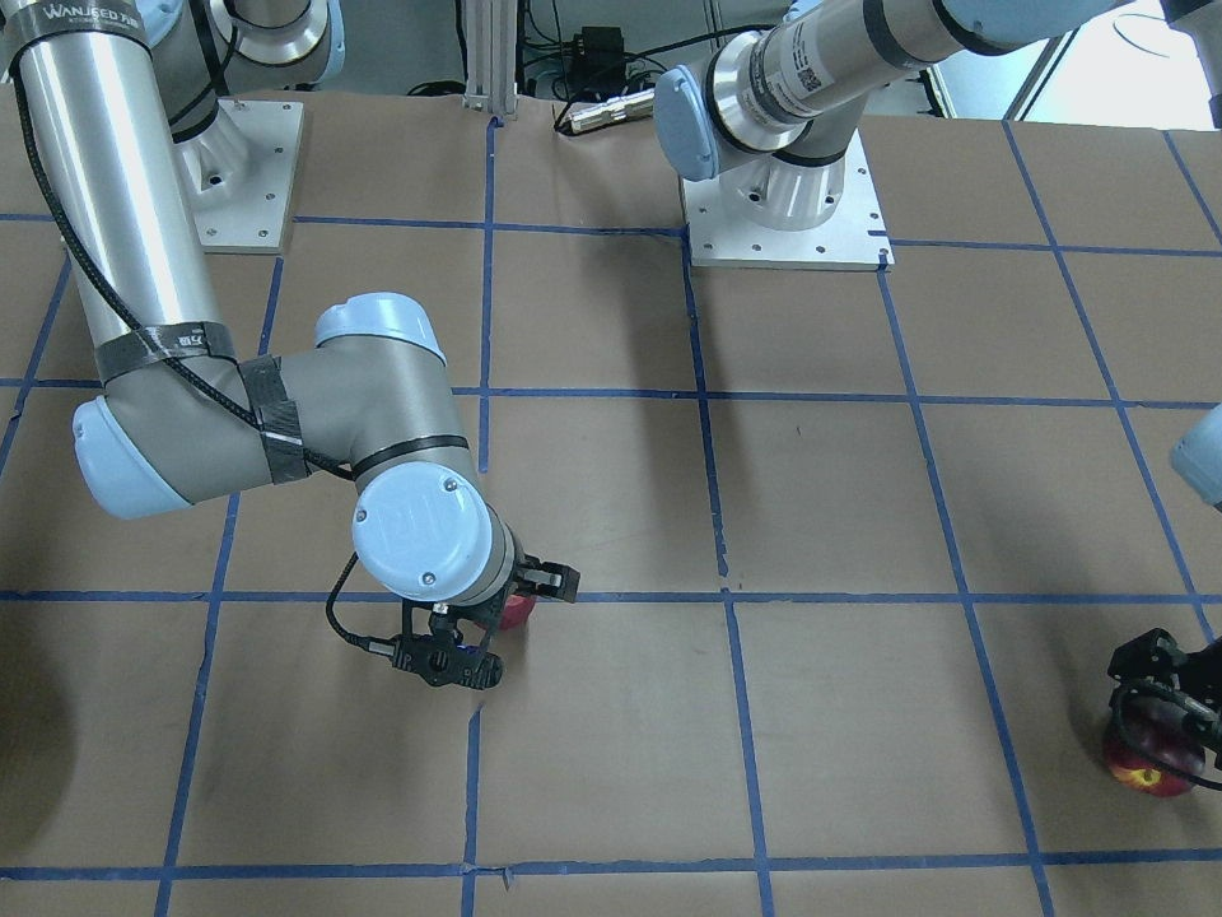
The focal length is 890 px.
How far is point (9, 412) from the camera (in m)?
0.934
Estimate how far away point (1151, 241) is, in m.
1.143
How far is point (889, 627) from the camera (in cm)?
86.0
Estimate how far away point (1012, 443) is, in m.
0.975
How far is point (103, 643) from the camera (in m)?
0.815
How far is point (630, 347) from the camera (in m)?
1.008
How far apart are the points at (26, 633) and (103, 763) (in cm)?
14.9
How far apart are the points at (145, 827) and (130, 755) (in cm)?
6.4
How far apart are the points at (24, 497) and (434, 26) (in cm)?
187.4
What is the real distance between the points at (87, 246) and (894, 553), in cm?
75.9
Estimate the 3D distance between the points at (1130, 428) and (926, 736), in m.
0.457
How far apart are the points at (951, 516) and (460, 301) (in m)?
0.585
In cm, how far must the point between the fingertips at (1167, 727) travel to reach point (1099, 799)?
8.6
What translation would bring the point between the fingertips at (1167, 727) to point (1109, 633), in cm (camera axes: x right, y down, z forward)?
0.3, -6.6, 8.6
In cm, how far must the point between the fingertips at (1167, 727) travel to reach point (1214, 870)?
12.2
